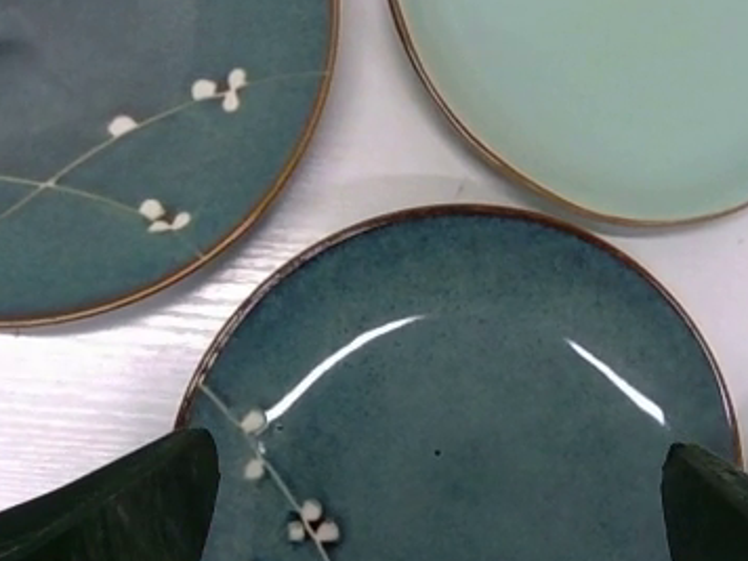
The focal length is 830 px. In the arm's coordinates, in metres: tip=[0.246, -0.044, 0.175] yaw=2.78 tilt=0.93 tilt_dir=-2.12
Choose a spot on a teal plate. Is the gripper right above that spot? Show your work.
Teal plate: pixel (633, 26)
Where the gripper would land: (352, 415)
Offset right in the image ≈ 0.109 m
Offset up in the image ≈ 0.151 m
Image right, in the arm's axes = (cos(yaw), sin(yaw)) = (cos(2.78), sin(2.78)) = (-0.935, 0.354)
Image up, in the arm's axes = (-sin(yaw), cos(yaw)) = (-0.354, -0.935)
Move = offset right × image right + offset up × image up = 0.109 × (-0.935, 0.354) + 0.151 × (-0.354, -0.935) = (-0.155, -0.103) m
Goal = tip + move = (0.246, -0.044) + (-0.155, -0.103) = (0.091, -0.147) m
Distance to move = √((-0.155)² + (-0.103)²) = 0.186 m
Lined up (within 0.02 m)? 0.186 ≥ 0.02, so no
